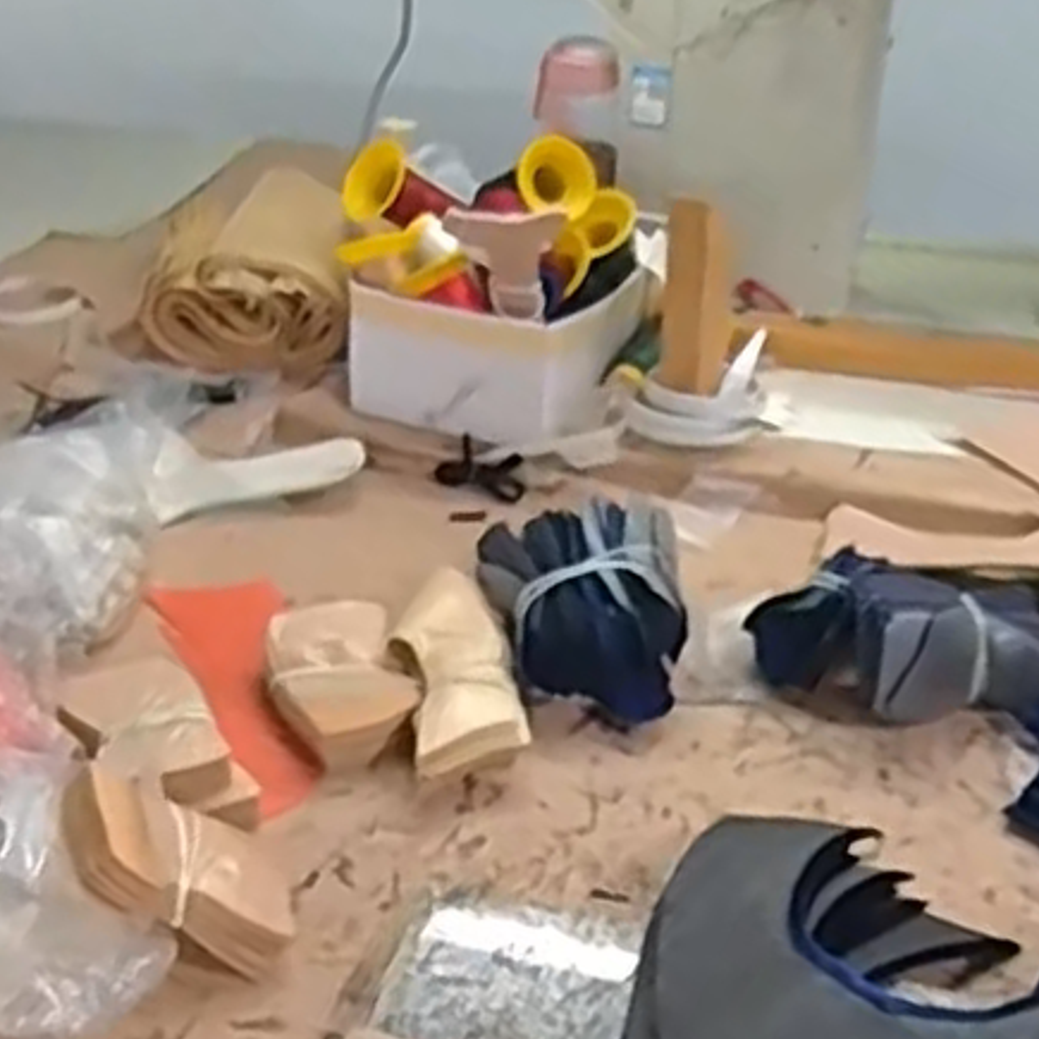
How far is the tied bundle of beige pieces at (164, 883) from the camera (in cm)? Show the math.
Endpoints: (62, 804), (294, 934)
Real span ~ 11.5 cm
Span in the image = sqrt((294 - 62)**2 + (934 - 804)**2) = 266 px
Focal length ~ 1420 px
Depth = focal length * real span / span in the image = 1420 * 11.5 / 266 = 61.4 cm
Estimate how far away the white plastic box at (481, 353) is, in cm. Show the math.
Endpoints: (348, 326), (645, 316)
Real span ~ 21.5 cm
Span in the image = sqrt((645 - 348)**2 + (326 - 316)**2) = 297 px
Depth = focal length * real span / span in the image = 1420 * 21.5 / 297 = 102.8 cm
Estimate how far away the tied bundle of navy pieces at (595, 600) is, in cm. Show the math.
Endpoints: (601, 497), (602, 722)
Real span ~ 12.6 cm
Span in the image = sqrt((602 - 601)**2 + (722 - 497)**2) = 225 px
Depth = focal length * real span / span in the image = 1420 * 12.6 / 225 = 79.5 cm
